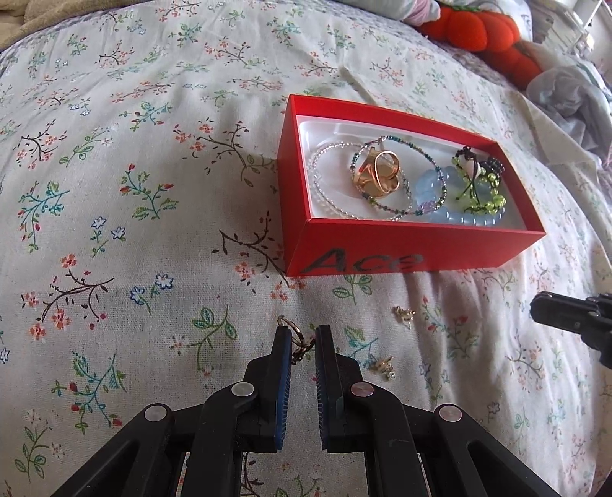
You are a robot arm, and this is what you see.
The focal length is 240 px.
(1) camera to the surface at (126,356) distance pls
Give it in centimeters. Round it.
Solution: 11 centimeters
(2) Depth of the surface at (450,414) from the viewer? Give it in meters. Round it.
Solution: 0.06 meters
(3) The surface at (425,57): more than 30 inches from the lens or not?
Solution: No
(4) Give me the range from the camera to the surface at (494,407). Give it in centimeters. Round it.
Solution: 14 centimeters
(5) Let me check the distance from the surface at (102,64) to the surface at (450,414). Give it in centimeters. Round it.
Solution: 47 centimeters
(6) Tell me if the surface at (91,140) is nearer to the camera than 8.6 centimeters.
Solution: No
